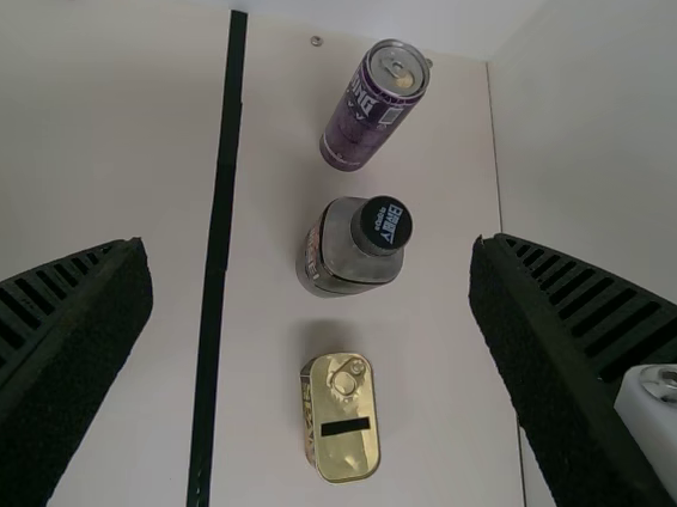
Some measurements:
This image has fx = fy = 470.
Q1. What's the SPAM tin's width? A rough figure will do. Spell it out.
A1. Sixty millimetres

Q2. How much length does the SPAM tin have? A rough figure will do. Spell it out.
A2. Ninety-eight millimetres

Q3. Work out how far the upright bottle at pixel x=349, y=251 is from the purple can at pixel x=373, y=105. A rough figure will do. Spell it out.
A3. One hundred twenty-five millimetres

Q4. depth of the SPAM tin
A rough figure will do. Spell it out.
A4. Three hundred eighty-seven millimetres

